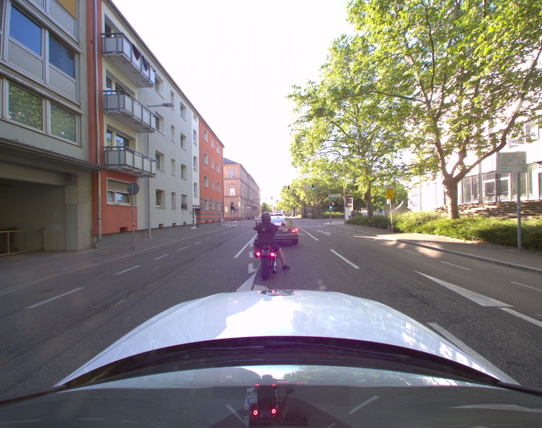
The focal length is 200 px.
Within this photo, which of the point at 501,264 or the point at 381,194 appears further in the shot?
the point at 381,194

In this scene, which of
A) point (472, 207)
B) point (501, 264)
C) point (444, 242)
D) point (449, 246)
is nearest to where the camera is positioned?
point (501, 264)

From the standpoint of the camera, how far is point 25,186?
9.08 meters

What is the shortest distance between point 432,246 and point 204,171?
2213 centimetres

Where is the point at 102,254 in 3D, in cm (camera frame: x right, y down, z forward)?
(-722, 173, 850)

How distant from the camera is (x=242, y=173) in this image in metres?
51.5

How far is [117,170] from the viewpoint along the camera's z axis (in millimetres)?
10419

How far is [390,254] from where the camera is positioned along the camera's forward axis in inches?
295

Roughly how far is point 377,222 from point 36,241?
70.0ft

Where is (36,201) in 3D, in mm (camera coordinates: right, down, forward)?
(-10655, -502, 9071)

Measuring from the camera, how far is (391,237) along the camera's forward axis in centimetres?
1210

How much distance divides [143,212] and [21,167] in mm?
5793

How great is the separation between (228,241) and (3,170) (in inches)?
348

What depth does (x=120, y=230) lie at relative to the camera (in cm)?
1138

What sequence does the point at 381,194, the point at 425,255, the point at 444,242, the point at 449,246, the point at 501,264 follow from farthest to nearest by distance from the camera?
1. the point at 381,194
2. the point at 444,242
3. the point at 449,246
4. the point at 425,255
5. the point at 501,264

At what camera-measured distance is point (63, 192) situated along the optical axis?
905cm

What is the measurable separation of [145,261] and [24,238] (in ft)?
22.6

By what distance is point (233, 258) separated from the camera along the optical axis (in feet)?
23.6

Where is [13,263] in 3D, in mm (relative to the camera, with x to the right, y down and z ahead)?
(-8677, 1659, 6742)

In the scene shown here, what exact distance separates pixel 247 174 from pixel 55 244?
51.9 metres

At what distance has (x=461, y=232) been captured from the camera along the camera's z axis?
32.0ft

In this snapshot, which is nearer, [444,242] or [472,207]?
[444,242]
